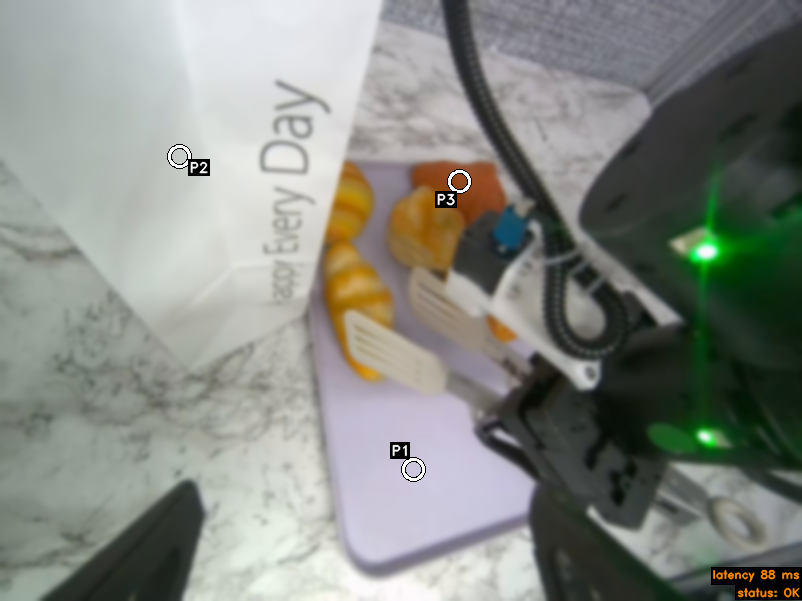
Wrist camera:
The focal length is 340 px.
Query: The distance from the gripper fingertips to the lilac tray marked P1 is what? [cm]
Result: The gap is 23.2 cm.
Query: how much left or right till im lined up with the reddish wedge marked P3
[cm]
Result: 11.5 cm right, more or less.
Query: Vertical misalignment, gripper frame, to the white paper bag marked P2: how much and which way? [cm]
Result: About 8.0 cm up.
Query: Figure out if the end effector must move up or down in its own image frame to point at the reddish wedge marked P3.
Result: The gripper should go up.
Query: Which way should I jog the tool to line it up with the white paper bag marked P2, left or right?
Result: Confirmed: left.
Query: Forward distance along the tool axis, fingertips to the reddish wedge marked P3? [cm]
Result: Roughly 33.6 cm ahead of the tips.
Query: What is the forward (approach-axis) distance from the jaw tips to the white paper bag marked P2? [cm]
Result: 6.2 cm from the fingertips.
